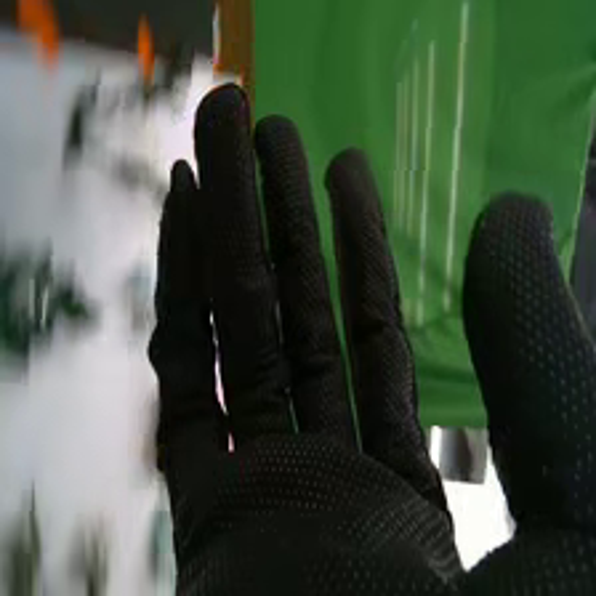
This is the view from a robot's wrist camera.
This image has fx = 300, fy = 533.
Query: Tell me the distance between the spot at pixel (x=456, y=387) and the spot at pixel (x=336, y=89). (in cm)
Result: 91.9 cm
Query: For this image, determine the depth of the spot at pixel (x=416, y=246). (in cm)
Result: 130.9 cm
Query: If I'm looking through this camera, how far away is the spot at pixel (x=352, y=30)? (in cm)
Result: 122.6 cm
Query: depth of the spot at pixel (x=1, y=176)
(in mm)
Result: 160 mm
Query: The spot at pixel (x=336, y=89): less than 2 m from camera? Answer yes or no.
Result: yes
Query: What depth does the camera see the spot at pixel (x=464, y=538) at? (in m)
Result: 2.778 m
